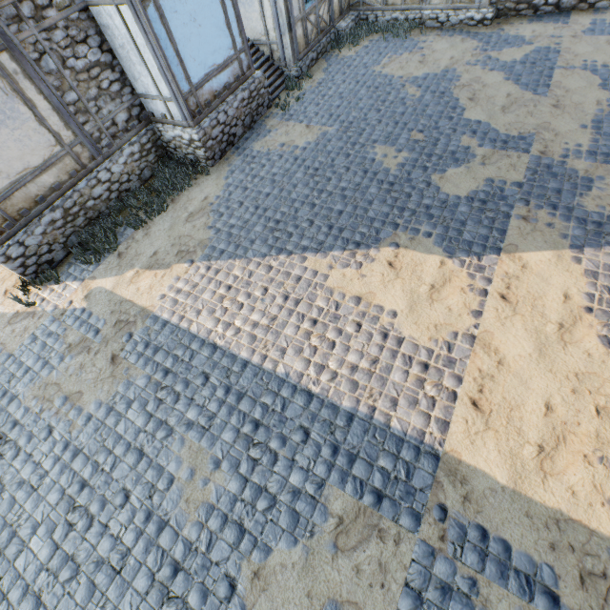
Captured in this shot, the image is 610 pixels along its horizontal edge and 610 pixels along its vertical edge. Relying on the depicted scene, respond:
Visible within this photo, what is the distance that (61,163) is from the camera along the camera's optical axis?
707cm

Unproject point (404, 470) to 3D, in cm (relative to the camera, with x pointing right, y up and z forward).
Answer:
(136, -226, 417)

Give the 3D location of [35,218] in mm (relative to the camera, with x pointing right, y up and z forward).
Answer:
(-6135, 1965, 6949)

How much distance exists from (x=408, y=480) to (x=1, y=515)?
614cm

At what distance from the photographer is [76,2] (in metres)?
6.38

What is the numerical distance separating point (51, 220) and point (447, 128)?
394 inches

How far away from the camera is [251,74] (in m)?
9.06

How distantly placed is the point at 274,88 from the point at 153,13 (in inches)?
181

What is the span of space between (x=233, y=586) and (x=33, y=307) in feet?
23.0

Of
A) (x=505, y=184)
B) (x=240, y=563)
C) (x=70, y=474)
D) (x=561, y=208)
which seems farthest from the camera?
(x=505, y=184)

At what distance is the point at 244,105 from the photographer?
29.3ft

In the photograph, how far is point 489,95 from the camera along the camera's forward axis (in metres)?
8.41

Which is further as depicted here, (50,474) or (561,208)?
(561,208)

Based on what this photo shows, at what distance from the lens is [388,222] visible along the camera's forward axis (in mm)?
6566

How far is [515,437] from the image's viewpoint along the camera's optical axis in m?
4.16

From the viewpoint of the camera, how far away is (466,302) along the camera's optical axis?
5.31 metres

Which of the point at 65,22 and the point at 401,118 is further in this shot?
the point at 401,118

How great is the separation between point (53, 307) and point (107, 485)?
14.1ft

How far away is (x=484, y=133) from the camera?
7598mm

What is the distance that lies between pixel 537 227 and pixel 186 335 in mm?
7089

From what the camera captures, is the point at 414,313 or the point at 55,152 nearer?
the point at 414,313

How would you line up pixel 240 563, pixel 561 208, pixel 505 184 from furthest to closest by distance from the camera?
pixel 505 184
pixel 561 208
pixel 240 563

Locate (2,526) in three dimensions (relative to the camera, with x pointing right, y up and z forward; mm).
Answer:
(-4558, -3338, 4594)
